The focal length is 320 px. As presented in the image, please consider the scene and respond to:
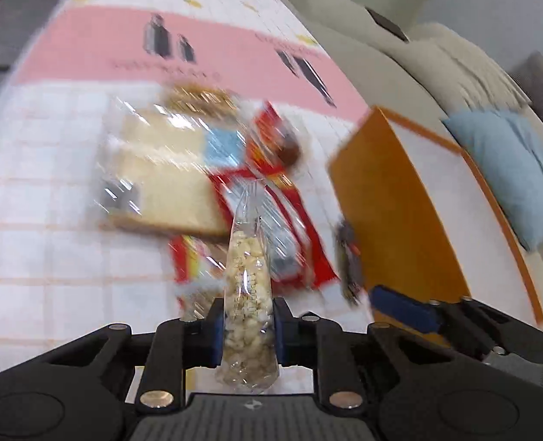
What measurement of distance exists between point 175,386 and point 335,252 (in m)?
0.30

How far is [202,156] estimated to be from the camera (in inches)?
10.58

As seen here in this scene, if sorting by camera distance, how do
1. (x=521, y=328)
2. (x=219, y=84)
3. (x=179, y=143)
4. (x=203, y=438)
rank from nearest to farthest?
(x=203, y=438) → (x=521, y=328) → (x=179, y=143) → (x=219, y=84)

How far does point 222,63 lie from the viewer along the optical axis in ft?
1.57

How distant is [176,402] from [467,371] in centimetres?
6.9

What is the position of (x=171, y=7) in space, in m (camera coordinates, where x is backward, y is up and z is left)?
(-0.550, 0.453, 0.203)

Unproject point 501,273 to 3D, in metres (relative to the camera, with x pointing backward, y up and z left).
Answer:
(-0.366, -0.071, -0.326)

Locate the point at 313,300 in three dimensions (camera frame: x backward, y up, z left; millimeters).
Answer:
(-297, -76, -40)

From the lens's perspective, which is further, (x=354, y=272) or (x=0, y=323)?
(x=354, y=272)

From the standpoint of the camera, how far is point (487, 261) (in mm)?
390

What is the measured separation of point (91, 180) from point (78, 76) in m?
0.18

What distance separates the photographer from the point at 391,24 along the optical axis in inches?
46.16

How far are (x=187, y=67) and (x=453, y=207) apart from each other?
0.46 m

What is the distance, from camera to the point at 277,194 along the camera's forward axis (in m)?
0.27

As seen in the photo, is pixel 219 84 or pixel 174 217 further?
pixel 219 84

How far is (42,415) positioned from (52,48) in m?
0.50

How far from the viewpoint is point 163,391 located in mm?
61

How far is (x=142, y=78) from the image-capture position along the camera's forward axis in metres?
0.37

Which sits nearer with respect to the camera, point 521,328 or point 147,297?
point 521,328

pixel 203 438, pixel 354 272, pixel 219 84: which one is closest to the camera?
pixel 203 438

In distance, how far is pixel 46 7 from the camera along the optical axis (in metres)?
1.06

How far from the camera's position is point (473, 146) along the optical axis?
2.348 ft

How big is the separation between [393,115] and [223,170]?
0.750ft
